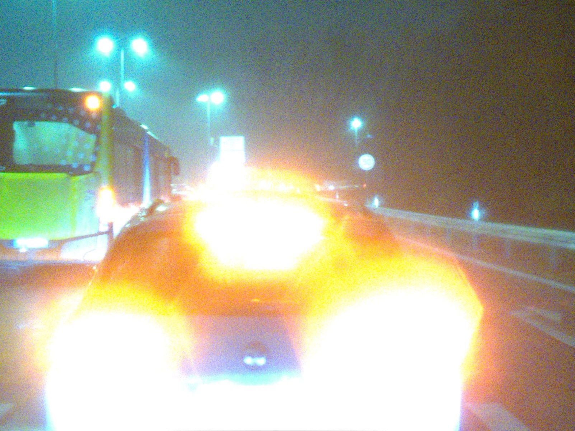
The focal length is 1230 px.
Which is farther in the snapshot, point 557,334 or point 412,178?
point 412,178

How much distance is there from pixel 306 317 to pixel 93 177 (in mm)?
14248

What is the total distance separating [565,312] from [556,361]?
15.4ft

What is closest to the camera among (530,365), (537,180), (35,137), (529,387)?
(529,387)

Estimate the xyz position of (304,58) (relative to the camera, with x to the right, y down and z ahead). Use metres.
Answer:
(0.07, -0.60, 4.70)

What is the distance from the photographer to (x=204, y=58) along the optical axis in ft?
15.6

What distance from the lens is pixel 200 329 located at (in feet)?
15.5

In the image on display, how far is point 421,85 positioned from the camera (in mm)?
76002

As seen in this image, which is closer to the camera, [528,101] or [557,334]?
[557,334]

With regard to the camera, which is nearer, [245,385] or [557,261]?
[245,385]

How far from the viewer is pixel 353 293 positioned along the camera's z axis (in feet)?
18.0

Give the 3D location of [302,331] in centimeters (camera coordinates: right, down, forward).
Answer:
(6, 44, 471)

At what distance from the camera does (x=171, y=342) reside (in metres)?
4.68

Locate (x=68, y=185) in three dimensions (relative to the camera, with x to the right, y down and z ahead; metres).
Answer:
(-3.32, -0.45, 18.62)

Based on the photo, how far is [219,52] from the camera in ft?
15.3

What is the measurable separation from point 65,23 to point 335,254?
4164 centimetres

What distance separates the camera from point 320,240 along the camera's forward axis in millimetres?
5070

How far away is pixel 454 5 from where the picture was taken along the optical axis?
169 feet

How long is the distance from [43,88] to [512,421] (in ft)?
38.6

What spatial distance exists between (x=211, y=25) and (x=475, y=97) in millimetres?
40741

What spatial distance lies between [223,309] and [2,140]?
14621 millimetres

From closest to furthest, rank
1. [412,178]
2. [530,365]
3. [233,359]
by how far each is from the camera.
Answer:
[233,359] → [530,365] → [412,178]

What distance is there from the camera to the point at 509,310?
1626cm
